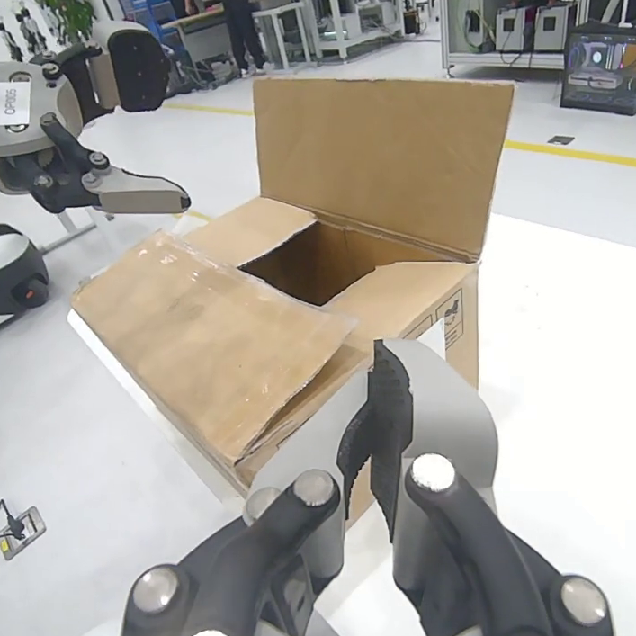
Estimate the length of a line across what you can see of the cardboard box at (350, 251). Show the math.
Real size ≈ 31.0 cm
Opposite edges: (191, 439), (494, 83)
Size in pixels = sqrt((494 - 191)^2 + (439 - 83)^2) = 467 px
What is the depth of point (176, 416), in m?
0.285
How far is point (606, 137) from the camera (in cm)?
232.1
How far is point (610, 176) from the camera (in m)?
2.009
